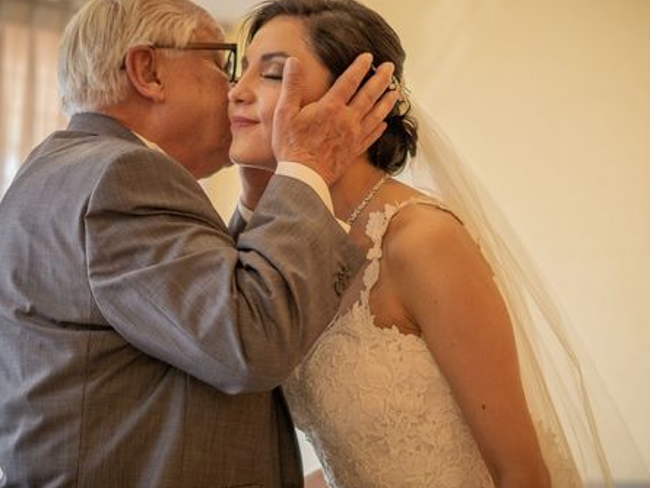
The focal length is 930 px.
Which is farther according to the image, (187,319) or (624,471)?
(624,471)

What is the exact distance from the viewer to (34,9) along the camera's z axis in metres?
4.99

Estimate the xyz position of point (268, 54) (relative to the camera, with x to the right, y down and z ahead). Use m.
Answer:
(-0.12, -0.39, 1.92)

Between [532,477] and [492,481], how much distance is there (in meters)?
0.15

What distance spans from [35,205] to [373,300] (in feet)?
2.15

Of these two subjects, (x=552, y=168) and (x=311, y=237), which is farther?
(x=552, y=168)

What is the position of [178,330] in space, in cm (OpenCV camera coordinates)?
(-23, 14, 145)

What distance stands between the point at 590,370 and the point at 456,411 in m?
0.47

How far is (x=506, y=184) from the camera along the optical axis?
12.2 feet

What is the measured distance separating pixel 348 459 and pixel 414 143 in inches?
27.2

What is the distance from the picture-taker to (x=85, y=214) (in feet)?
5.10

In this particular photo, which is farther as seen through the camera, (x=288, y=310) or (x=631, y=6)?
(x=631, y=6)

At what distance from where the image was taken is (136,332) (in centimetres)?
152

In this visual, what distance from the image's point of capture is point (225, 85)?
208 centimetres

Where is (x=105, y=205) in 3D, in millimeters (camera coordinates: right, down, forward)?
(-362, -64, 1536)

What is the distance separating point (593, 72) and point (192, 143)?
1.89 m

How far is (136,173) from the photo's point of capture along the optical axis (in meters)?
1.57

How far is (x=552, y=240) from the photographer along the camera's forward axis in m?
3.49

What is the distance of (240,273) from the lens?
57.7 inches

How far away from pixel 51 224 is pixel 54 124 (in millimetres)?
3617

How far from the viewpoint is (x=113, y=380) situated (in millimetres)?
1599

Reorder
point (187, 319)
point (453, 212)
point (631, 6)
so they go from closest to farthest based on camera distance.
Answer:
point (187, 319) < point (453, 212) < point (631, 6)

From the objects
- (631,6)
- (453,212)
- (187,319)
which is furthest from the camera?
(631,6)
